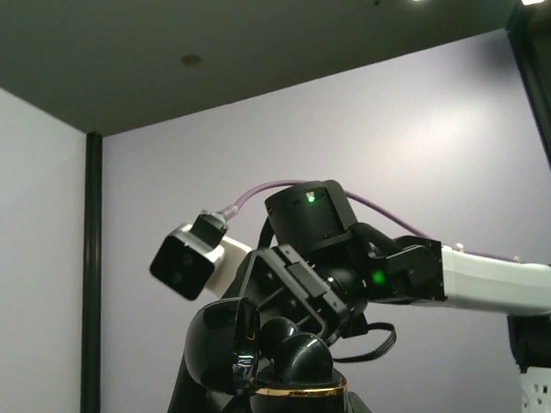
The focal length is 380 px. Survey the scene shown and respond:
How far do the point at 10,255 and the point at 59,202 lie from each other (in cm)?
16.9

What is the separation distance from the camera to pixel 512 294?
0.374 meters

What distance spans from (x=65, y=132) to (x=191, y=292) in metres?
0.825

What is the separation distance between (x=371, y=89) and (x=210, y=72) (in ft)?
4.905

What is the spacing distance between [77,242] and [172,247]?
763mm

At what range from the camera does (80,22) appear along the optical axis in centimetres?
169.5

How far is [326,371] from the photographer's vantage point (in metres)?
0.101

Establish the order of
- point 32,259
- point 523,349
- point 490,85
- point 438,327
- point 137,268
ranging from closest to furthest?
point 523,349 < point 438,327 < point 490,85 < point 32,259 < point 137,268

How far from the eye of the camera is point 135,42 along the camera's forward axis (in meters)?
1.832

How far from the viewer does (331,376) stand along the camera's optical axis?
102 millimetres

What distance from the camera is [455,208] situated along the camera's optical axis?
0.704 meters

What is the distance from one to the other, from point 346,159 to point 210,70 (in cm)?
153.4

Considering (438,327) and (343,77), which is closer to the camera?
(438,327)

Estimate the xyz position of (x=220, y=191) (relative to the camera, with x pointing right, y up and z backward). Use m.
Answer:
(-0.125, 0.034, -0.873)

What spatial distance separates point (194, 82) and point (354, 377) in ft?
6.254

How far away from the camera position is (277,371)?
10.0 cm

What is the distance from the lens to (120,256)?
3.012 ft

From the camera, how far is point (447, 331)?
0.666 m

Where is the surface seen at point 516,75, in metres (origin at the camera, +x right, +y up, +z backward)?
(0.480, 0.262, -0.716)

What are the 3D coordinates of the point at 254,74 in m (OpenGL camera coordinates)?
(-0.117, 0.751, -2.145)

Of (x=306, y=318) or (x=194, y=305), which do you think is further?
(x=194, y=305)

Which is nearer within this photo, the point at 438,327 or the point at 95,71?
the point at 438,327

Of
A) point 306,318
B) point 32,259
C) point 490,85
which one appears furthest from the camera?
point 32,259
